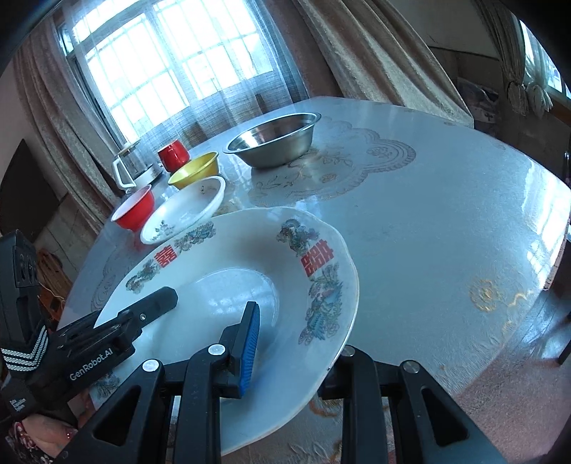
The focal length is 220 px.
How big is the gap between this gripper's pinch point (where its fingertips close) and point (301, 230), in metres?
0.05

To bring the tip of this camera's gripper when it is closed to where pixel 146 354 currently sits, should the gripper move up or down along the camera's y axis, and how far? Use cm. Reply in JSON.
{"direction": "down", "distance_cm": 5.2}

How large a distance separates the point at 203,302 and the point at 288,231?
3.52 inches

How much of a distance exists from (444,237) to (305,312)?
0.13m

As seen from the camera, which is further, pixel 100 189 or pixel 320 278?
pixel 100 189

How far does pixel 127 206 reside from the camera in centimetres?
40.4

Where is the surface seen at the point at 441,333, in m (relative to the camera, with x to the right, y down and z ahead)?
(0.099, 0.052, 0.100)

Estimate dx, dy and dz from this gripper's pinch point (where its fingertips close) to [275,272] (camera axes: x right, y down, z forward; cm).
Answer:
(-0.5, -2.1, 1.9)

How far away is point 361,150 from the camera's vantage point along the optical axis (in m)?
0.28

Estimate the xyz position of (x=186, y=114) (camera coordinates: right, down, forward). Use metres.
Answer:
(-0.500, -0.715, 0.928)

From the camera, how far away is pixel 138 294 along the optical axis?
0.16 meters

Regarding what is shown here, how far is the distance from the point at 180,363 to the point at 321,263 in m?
0.08

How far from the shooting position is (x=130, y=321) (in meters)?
0.11

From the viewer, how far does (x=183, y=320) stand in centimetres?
16.1

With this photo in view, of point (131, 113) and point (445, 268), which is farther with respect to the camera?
point (131, 113)

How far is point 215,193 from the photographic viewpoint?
0.32 m

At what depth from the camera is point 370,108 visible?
439mm

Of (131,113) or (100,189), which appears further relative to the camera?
(131,113)

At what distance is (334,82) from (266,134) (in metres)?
0.80

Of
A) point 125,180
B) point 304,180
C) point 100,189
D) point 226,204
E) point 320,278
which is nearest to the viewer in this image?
point 320,278

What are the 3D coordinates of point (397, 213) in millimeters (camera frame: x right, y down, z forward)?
(107, -33, 179)

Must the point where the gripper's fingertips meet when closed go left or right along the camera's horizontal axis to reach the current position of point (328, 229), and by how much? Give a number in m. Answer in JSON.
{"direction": "right", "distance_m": 0.026}

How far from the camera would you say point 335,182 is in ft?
0.80

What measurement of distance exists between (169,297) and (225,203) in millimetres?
181

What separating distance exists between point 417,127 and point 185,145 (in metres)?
1.10

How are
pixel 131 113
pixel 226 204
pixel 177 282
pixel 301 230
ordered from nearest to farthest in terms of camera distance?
1. pixel 301 230
2. pixel 177 282
3. pixel 226 204
4. pixel 131 113

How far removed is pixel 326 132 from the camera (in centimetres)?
38.0
